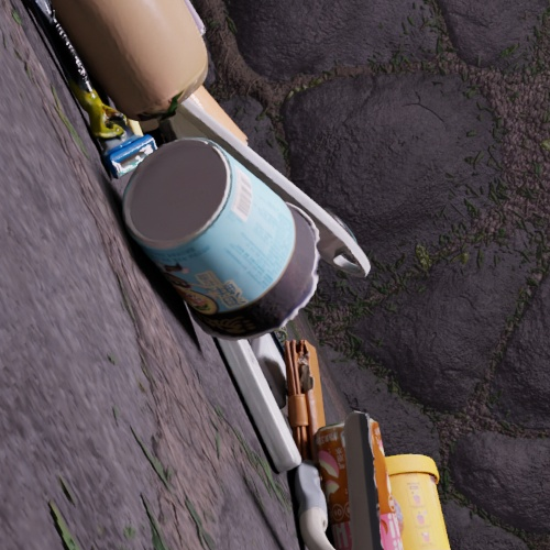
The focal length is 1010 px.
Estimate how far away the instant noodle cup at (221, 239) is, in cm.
67.3
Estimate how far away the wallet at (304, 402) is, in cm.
95.3
